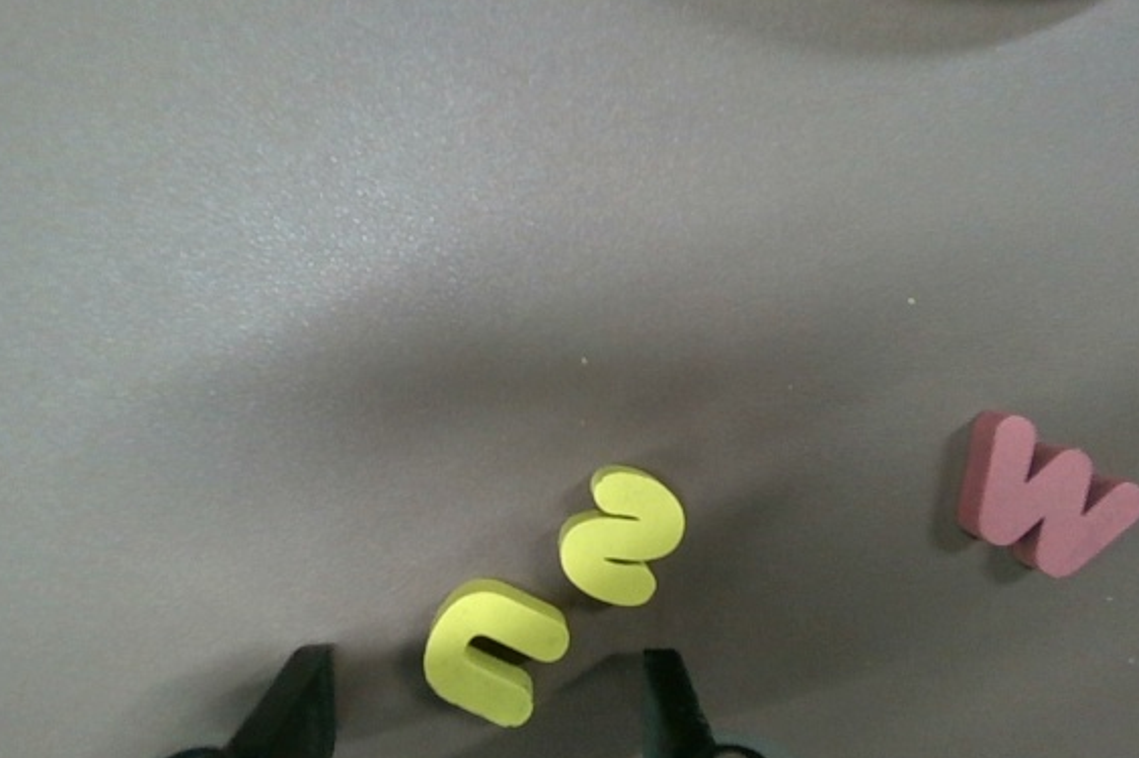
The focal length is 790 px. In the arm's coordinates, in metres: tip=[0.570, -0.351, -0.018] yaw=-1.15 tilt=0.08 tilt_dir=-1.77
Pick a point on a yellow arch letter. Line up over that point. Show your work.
Yellow arch letter: pixel (457, 659)
Spot straight below the gripper: (486, 684)
Gap right in the image ≈ -0.005 m
Gap up in the image ≈ 0.013 m
Image right, in the arm's axes = (cos(yaw), sin(yaw)) = (cos(-1.15), sin(-1.15)) = (0.408, -0.913)
Image up, in the arm's axes = (-sin(yaw), cos(yaw)) = (0.913, 0.408)
Move = gap right * image right + gap up * image up = -0.005 * (0.408, -0.913) + 0.013 * (0.913, 0.408) = (0.010, 0.010) m
Target = tip + move = (0.570, -0.351) + (0.010, 0.010) = (0.580, -0.341) m
Length of the move = sqrt(0.010^2 + 0.010^2) = 0.014 m
Lined up already (within 0.02 m)? 0.014 < 0.02, so yes
